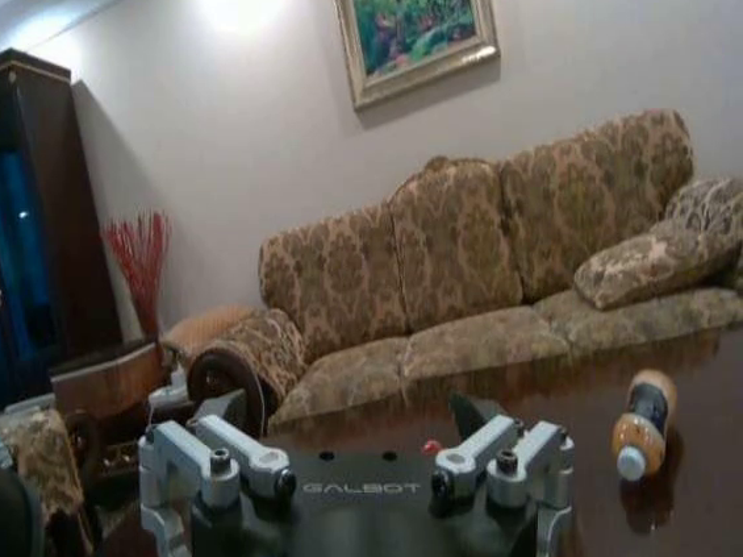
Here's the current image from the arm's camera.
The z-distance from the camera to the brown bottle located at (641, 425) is 61.7 centimeters.
